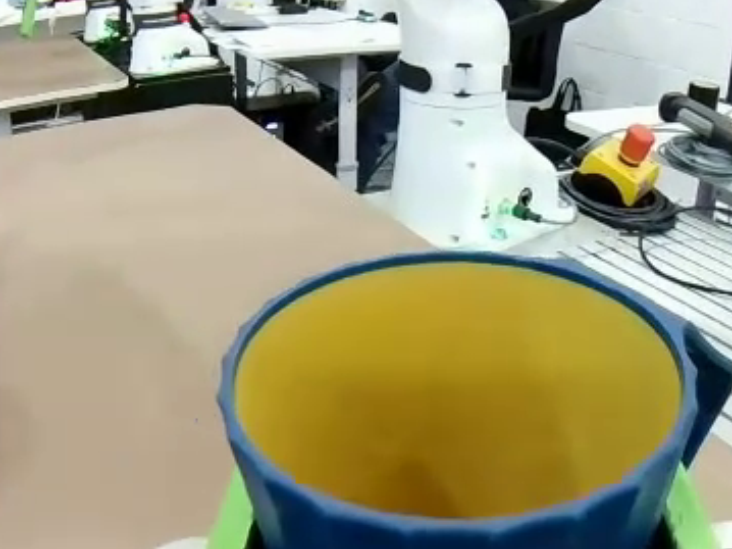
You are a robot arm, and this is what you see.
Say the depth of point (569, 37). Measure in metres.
3.133 metres
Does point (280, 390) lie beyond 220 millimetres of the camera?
No
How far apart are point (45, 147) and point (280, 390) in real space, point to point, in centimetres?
63.2 centimetres
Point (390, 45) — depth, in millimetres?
1862 millimetres
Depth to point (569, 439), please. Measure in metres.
0.137 metres
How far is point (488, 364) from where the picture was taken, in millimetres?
143 millimetres
